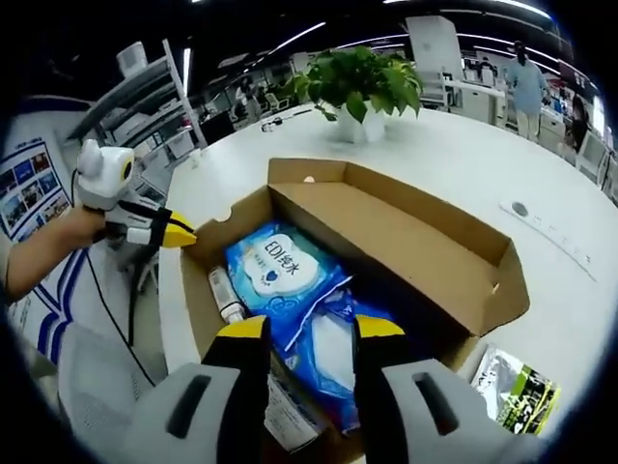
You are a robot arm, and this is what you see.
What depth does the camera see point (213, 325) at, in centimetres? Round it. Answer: 18cm
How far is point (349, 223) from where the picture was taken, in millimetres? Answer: 198mm
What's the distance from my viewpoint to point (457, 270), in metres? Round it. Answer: 0.15m
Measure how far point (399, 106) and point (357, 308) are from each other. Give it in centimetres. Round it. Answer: 54cm
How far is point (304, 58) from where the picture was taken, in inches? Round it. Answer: 178in
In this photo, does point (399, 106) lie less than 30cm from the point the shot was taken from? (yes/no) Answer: no
